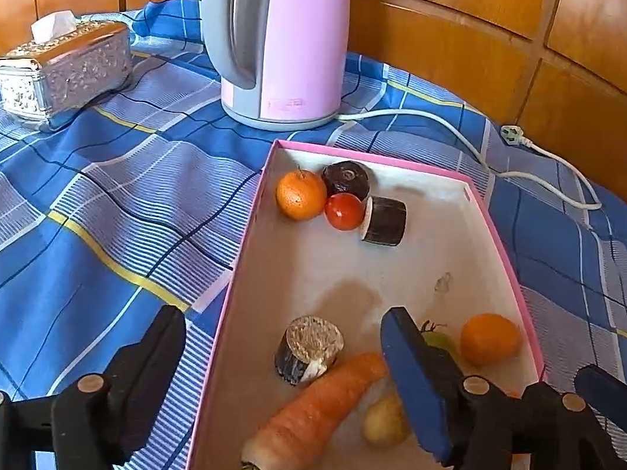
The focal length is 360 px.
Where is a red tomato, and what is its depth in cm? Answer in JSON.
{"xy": [344, 211], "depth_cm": 25.5}
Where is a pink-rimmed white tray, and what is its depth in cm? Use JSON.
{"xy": [402, 170], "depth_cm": 30.8}
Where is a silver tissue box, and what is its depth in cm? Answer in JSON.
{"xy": [64, 73], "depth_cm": 34.2}
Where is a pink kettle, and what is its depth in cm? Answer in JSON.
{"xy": [285, 17], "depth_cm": 30.1}
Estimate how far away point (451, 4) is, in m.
0.405
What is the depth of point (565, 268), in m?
0.279
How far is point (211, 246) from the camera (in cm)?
24.7
